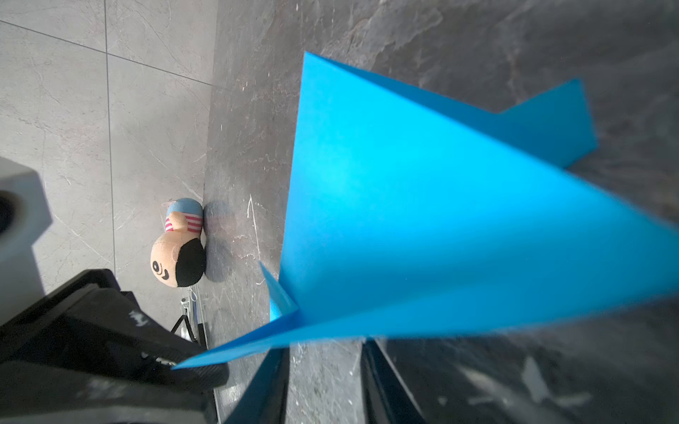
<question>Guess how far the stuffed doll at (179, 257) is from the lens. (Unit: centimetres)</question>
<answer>The camera sees the stuffed doll at (179, 257) at a depth of 45.5 centimeters.</answer>
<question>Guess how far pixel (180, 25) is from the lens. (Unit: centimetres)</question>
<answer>The camera sees pixel (180, 25) at a depth of 49.5 centimeters.</answer>
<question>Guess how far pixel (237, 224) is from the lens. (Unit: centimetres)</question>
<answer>The camera sees pixel (237, 224) at a depth of 29.4 centimeters.</answer>
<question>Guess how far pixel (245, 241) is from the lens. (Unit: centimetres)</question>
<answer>The camera sees pixel (245, 241) at a depth of 26.7 centimeters.</answer>
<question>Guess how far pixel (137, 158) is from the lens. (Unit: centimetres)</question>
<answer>The camera sees pixel (137, 158) at a depth of 53.6 centimeters.</answer>
